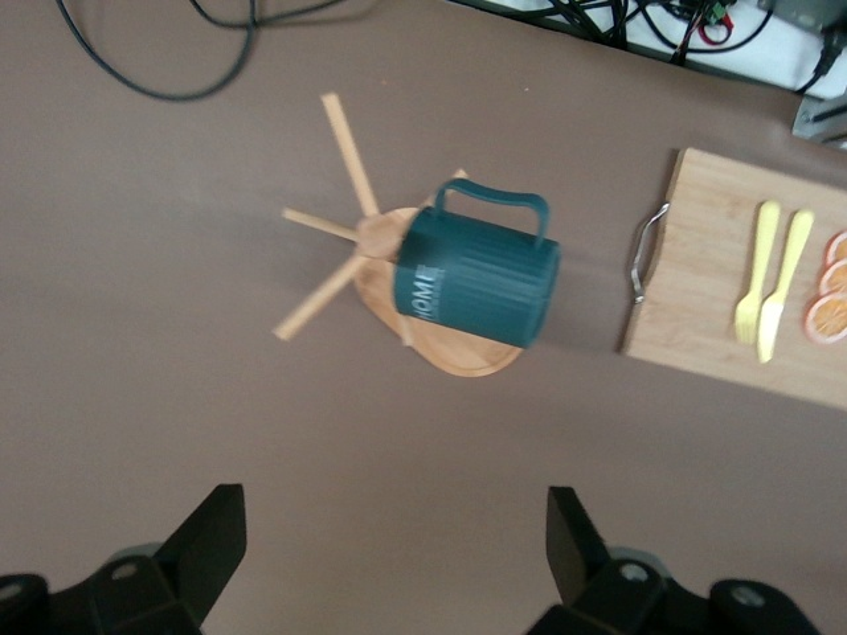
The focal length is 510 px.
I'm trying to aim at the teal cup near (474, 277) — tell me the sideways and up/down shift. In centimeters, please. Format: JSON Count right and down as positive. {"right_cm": 4.0, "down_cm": -7.7}
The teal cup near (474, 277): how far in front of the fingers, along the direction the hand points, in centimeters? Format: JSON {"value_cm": 16.9}
